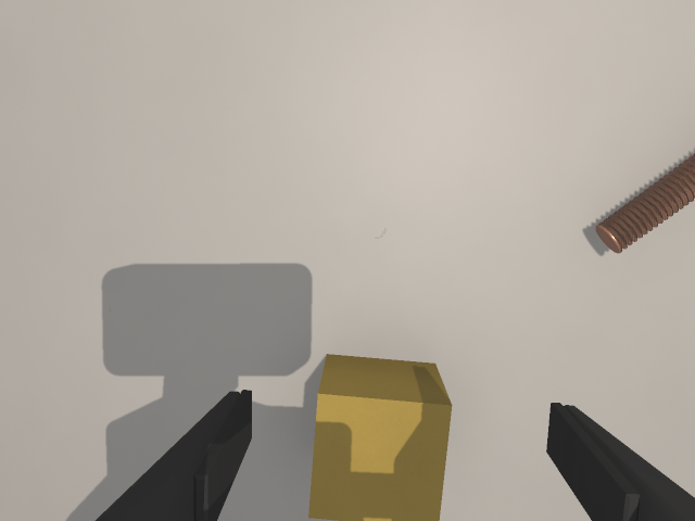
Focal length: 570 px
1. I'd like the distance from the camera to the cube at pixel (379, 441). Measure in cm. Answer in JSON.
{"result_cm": 22.5}
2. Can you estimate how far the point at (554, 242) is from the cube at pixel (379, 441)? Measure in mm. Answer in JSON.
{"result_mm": 121}
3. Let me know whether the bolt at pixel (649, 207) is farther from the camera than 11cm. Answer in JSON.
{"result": true}
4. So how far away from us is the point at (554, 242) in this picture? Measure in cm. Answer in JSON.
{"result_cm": 26.5}
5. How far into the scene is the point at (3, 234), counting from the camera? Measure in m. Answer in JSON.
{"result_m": 0.272}
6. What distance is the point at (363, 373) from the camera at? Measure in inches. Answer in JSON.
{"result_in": 9.9}
